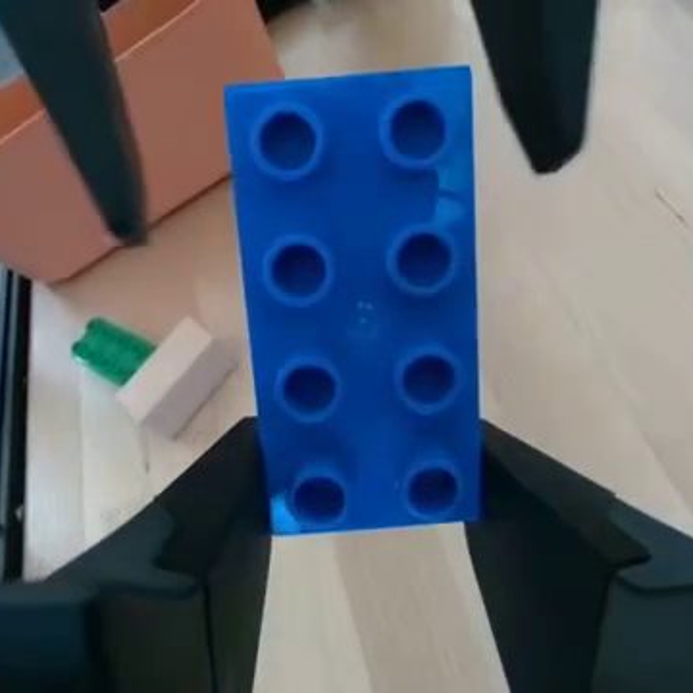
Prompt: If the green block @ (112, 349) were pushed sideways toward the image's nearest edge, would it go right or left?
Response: left

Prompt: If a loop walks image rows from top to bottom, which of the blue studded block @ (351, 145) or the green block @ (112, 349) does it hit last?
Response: the green block

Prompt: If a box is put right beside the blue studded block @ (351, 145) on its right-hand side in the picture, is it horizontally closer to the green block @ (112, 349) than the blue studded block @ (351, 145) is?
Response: no

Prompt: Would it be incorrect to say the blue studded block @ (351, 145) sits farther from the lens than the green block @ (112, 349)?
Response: yes

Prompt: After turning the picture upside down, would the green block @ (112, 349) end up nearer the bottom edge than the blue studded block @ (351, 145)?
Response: no

